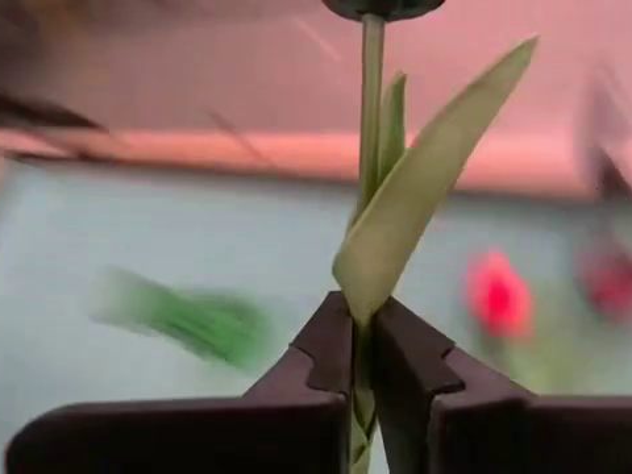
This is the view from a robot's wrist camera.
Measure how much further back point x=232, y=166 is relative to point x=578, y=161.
Approximately 12.4 centimeters.

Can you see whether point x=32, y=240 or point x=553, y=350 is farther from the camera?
Point x=32, y=240.

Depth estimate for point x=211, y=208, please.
Approximately 48.6 centimeters.

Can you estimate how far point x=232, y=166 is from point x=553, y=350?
Approximately 35.9 centimeters.

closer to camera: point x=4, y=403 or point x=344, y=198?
Point x=344, y=198.

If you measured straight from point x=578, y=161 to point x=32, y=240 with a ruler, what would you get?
Approximately 65.7 centimeters.

